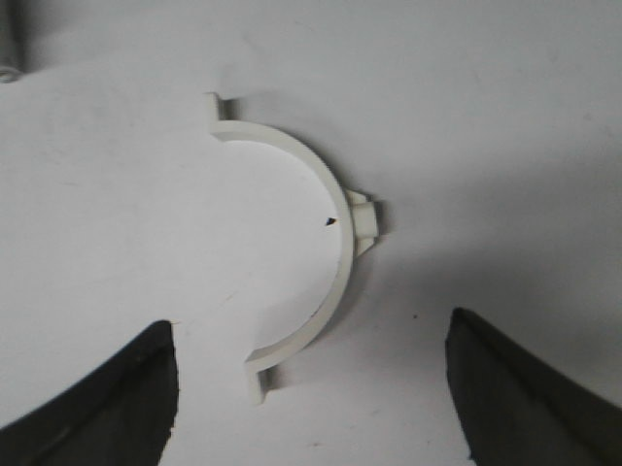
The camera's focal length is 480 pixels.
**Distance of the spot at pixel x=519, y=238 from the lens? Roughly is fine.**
9 inches

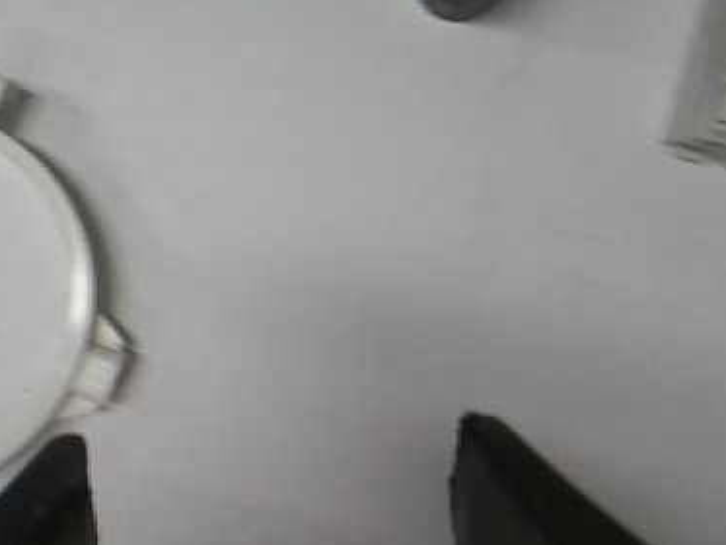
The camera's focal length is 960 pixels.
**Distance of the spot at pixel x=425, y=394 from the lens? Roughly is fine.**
12 inches

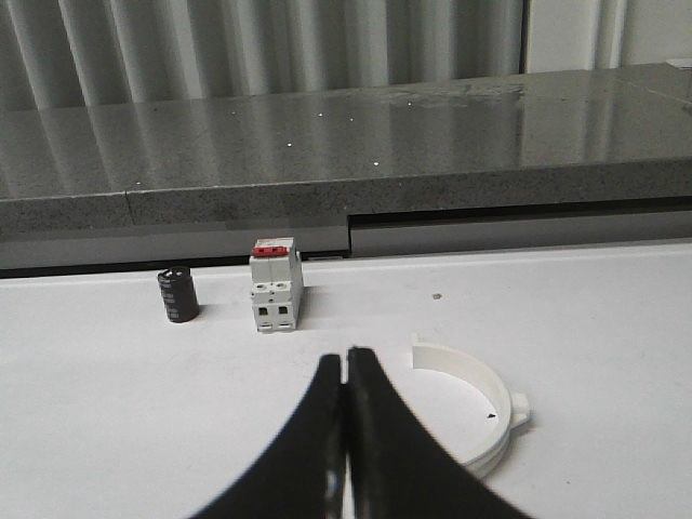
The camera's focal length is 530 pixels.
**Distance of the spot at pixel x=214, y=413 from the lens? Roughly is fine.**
15 inches

